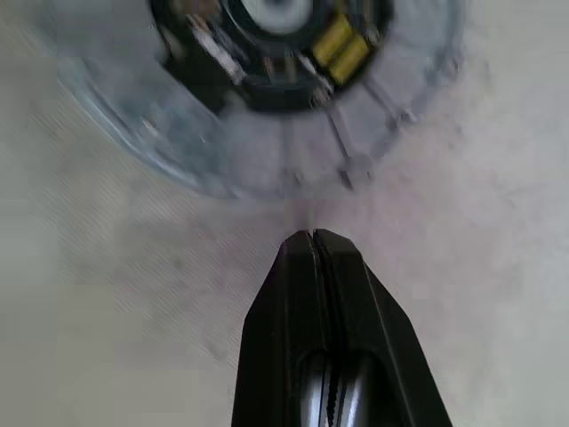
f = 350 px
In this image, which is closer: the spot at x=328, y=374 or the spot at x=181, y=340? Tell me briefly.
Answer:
Looks like the spot at x=328, y=374.
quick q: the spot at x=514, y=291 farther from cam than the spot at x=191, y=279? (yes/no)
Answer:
yes
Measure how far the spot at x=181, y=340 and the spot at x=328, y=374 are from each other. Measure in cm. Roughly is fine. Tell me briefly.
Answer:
6 cm
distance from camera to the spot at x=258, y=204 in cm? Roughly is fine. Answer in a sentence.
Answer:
Its depth is about 10 cm.
